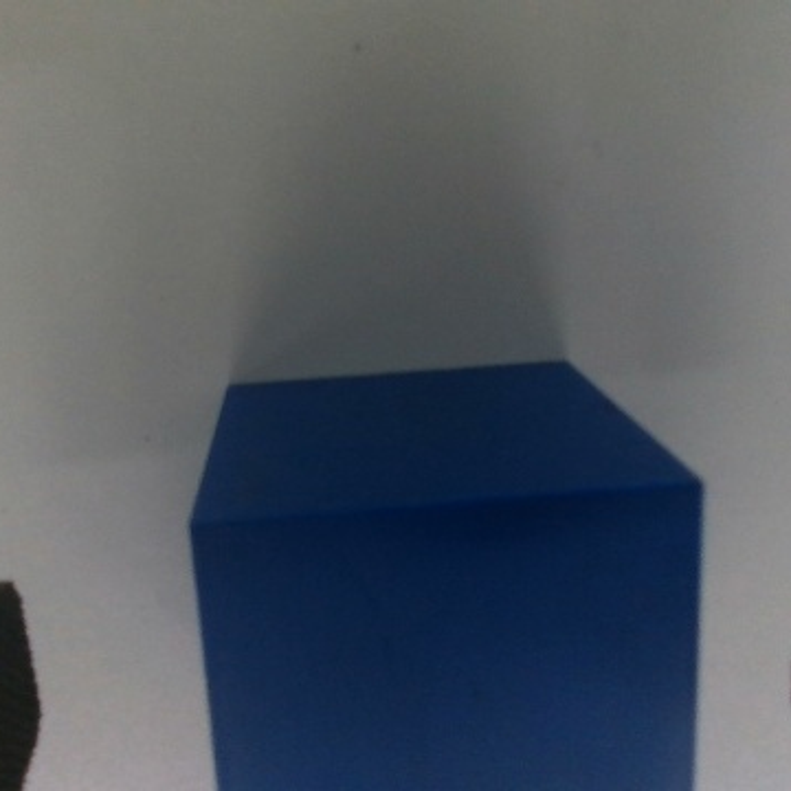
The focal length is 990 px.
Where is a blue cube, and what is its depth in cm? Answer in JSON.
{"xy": [442, 576], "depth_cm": 11.0}
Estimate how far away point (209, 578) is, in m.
0.109
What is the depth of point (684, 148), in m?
0.145
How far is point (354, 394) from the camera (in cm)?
14.8
